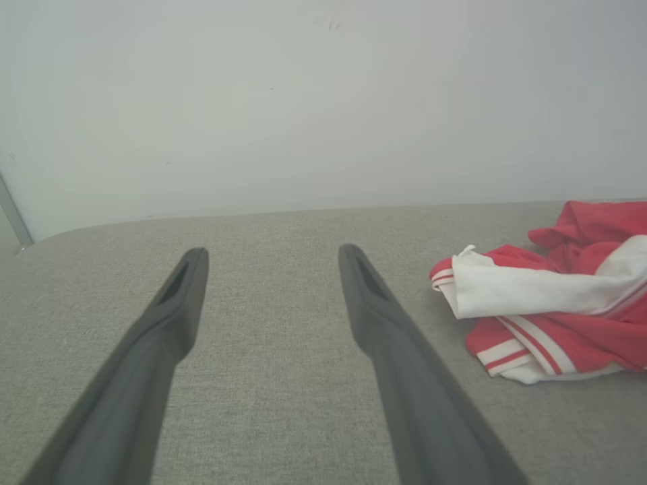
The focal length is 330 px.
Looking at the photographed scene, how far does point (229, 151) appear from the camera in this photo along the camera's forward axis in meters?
0.60

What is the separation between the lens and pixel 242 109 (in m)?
0.57

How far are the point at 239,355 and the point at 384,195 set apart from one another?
492 millimetres

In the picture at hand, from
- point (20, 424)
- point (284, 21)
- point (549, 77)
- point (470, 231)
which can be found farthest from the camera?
point (549, 77)

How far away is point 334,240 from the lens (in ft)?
1.30

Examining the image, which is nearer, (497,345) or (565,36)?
(497,345)

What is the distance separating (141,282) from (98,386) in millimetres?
304

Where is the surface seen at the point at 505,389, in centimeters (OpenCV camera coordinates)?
(12.1, 9.8, 23.2)

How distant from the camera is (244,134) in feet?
1.93

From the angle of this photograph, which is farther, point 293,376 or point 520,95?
point 520,95

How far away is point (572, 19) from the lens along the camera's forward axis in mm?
551

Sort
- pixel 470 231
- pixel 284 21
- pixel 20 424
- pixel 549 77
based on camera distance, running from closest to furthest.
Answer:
pixel 20 424, pixel 470 231, pixel 284 21, pixel 549 77

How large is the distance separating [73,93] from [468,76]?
0.69m

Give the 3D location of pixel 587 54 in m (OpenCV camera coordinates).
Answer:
(0.456, -0.326, 0.580)

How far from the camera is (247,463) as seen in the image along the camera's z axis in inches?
7.42

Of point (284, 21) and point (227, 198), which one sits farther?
point (227, 198)

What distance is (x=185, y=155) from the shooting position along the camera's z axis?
1.951ft

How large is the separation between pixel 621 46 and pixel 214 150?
74.0 cm

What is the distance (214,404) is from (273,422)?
0.138 ft

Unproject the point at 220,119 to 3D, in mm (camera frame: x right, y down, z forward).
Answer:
(-184, -222, 570)

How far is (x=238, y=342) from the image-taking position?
25.9 centimetres

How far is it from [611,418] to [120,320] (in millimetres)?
368

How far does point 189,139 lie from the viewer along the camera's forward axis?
0.58 metres
